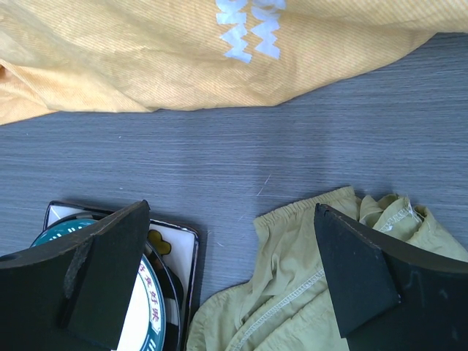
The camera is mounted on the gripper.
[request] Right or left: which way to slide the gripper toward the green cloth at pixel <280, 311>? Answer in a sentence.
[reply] For alignment with the green cloth, the direction of travel is right.
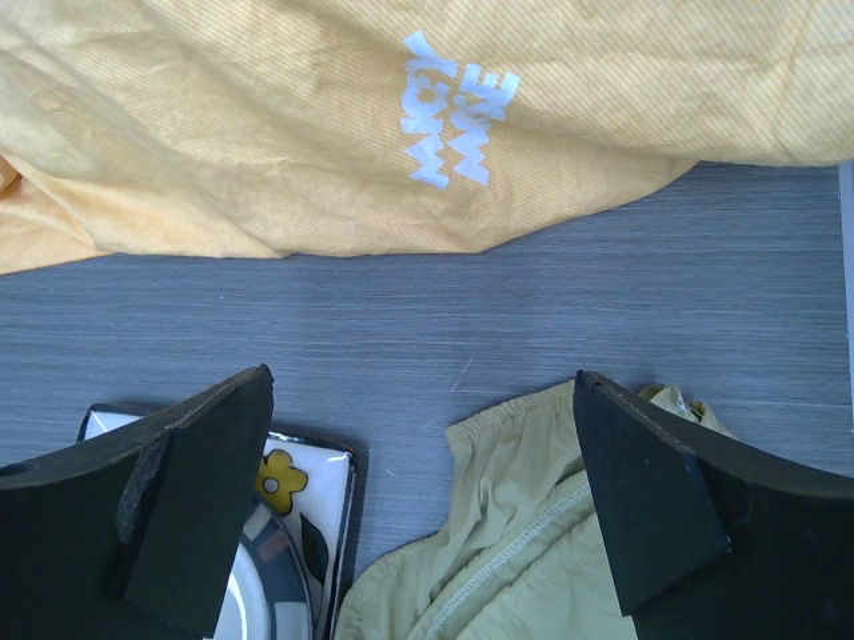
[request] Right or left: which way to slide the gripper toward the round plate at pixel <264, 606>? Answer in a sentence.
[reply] For alignment with the round plate, the direction of travel is left.
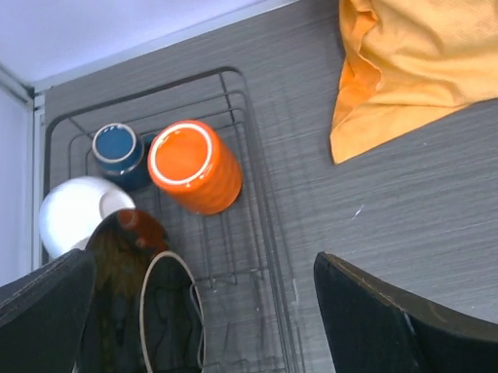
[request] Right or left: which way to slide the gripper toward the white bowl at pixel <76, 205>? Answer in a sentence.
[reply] For alignment with the white bowl at pixel <76, 205>, the direction of travel is left.
